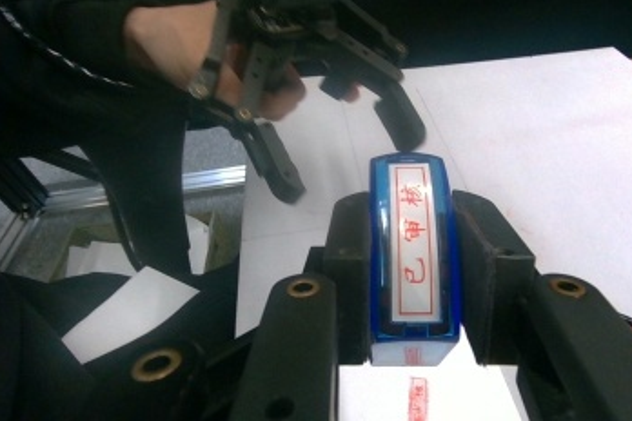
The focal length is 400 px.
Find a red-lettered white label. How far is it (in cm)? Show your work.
Location: (411, 222)
Edge pixels: (410, 164), (417, 321)
Span in pixels = √((417 - 410)² + (321 - 164)²) = 157 px
Actual span ≈ 3.7 cm
Depth = focal length × actual span / span in pixels = 400 × 3.7 / 157 = 9.4 cm
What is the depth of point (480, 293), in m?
0.079
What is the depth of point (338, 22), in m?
0.230
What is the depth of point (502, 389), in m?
0.235
